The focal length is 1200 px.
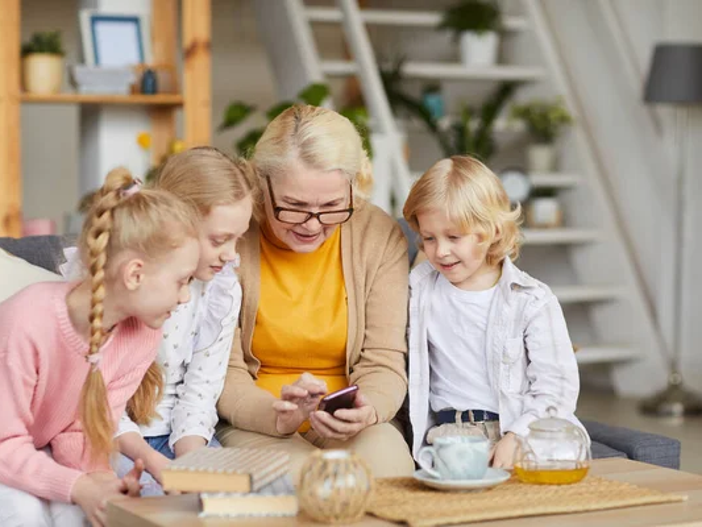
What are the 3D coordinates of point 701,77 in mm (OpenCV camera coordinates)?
(1614, -859, 5531)

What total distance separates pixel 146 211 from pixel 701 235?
434 cm

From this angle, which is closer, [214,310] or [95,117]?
[214,310]

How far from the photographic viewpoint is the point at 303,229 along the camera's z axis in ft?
8.17

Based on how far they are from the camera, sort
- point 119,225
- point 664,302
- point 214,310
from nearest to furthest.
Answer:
point 119,225
point 214,310
point 664,302

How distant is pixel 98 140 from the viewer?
15.9 ft

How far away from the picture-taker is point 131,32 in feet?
15.4

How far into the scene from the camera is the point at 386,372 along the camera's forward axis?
256cm

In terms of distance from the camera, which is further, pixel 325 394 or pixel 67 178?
pixel 67 178

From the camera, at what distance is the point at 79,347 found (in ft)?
6.87

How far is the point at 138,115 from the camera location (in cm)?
486

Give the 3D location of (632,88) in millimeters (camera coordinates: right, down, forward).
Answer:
(1446, -895, 6154)

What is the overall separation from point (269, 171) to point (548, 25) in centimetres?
456

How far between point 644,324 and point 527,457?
4137 millimetres

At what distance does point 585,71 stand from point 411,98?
104 cm

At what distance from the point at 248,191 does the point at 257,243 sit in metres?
0.29

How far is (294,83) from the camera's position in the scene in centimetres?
595

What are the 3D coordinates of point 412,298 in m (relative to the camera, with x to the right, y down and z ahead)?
(0.14, 0.08, 2.68)

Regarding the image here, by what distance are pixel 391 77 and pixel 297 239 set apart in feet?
12.1

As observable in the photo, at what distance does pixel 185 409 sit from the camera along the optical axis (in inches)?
95.2

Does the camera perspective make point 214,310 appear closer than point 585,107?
Yes

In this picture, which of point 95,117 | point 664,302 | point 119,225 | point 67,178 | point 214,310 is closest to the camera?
point 119,225

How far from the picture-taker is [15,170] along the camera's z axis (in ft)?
14.8
